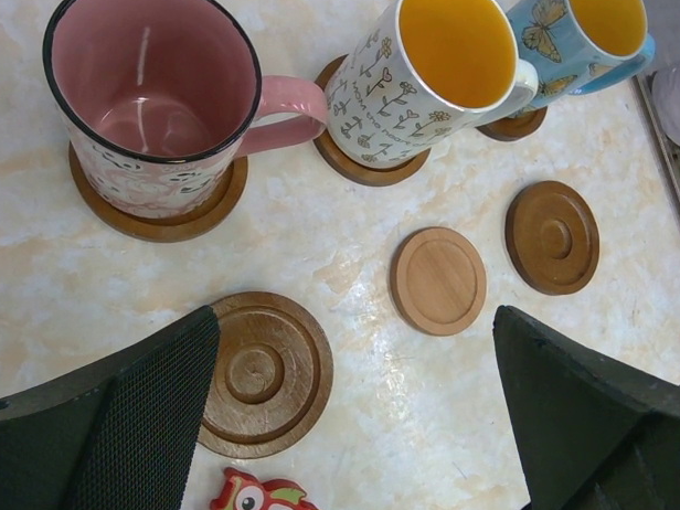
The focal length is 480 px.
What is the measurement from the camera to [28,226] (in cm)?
29.0

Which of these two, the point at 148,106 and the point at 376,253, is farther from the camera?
the point at 376,253

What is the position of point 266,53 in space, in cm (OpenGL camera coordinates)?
(-5.5, 15.3, -36.4)

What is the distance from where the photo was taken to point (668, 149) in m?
0.535

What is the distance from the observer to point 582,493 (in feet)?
0.297

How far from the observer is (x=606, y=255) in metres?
0.477

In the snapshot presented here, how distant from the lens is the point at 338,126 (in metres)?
0.344

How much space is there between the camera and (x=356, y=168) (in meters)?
0.370

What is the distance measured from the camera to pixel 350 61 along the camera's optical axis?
0.314 m

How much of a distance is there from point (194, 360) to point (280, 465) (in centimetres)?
23.0

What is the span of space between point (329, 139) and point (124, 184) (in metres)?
0.168

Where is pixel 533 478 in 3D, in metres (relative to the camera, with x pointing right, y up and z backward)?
(0.048, -0.055, -0.115)

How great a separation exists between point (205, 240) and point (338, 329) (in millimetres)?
115

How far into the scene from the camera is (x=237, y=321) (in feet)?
1.051

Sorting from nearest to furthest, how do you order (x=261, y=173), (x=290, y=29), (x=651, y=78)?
1. (x=261, y=173)
2. (x=290, y=29)
3. (x=651, y=78)

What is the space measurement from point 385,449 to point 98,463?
1.010 feet

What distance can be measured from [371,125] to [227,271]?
0.138 metres

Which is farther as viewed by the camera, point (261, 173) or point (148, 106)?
point (261, 173)

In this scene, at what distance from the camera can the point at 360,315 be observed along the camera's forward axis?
0.364m

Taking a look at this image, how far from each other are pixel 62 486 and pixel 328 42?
378mm

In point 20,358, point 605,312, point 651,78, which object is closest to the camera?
point 20,358

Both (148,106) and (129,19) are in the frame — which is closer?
(129,19)

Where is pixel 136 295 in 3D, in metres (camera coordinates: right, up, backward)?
(-0.129, -0.026, -0.307)
